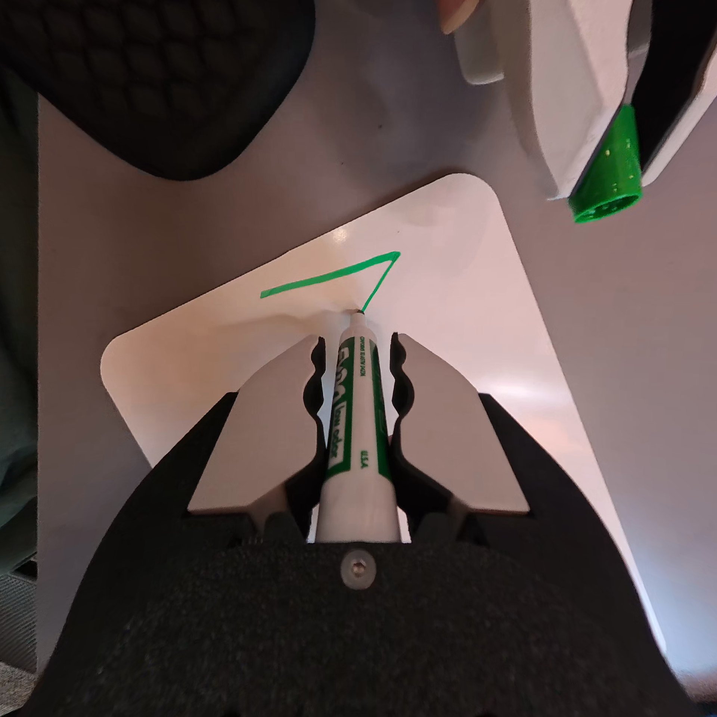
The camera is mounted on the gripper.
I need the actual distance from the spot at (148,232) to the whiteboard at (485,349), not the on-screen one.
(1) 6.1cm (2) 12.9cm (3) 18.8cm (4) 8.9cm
3
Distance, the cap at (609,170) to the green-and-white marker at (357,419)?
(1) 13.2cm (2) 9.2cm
2
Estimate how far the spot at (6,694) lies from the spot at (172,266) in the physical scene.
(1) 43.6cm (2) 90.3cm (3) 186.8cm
3
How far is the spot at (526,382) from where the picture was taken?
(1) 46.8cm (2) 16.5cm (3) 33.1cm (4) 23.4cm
2
